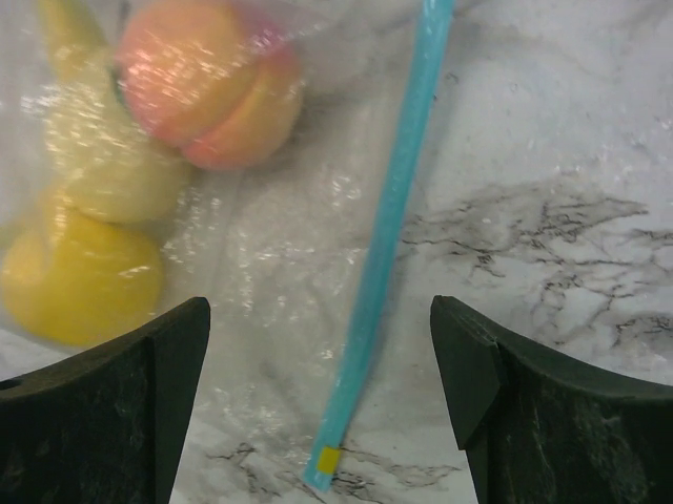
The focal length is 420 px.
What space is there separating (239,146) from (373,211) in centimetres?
7.4

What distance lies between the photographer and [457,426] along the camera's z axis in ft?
0.389

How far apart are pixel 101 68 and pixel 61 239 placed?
0.282 ft

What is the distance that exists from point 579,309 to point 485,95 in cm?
10.5

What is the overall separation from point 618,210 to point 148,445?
7.52 inches

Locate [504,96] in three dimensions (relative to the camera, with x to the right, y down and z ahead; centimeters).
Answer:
(7.5, -7.2, 18.7)

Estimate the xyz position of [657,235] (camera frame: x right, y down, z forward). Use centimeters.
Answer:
(13.1, -0.8, 16.8)

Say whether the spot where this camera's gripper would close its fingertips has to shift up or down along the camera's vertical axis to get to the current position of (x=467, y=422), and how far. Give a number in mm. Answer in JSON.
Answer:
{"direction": "down", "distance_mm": 27}

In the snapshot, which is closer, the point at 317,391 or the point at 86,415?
the point at 86,415

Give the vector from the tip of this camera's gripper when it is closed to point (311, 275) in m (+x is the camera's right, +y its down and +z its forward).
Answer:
(-0.008, -0.006, 0.080)

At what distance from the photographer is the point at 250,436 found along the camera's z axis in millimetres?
252

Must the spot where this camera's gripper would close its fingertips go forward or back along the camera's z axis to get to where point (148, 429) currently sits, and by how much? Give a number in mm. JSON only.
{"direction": "back", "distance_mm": 50}

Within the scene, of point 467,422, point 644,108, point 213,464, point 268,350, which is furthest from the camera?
point 213,464

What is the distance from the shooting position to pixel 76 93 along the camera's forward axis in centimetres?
19.7

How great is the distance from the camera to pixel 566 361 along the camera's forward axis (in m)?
0.086

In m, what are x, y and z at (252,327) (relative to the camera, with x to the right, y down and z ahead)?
(-0.051, 0.043, 0.246)

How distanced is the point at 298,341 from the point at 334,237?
2.49 inches

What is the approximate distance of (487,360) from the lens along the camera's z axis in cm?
9.6

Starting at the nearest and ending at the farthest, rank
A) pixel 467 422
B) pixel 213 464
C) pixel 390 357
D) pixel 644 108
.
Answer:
pixel 467 422 → pixel 644 108 → pixel 390 357 → pixel 213 464

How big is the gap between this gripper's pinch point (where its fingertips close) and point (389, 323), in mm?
75

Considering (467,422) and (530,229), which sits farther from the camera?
(530,229)

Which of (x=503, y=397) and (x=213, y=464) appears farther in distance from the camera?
(x=213, y=464)

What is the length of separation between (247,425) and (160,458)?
0.513ft

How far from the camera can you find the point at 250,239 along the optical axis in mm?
243

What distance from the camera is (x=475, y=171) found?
19.4 cm

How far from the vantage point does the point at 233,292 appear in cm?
25.0

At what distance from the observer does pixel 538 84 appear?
7.13 inches
